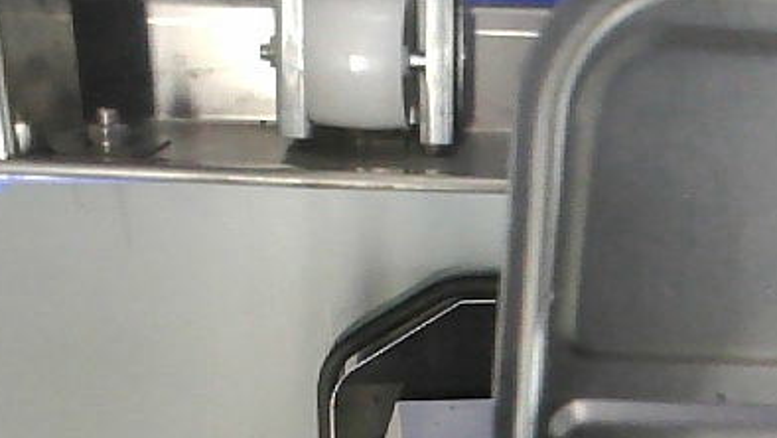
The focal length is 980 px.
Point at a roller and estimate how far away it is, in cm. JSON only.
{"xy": [355, 28], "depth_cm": 21.5}
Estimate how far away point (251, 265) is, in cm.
92.4
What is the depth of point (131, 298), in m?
0.911
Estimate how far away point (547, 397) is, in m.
0.118
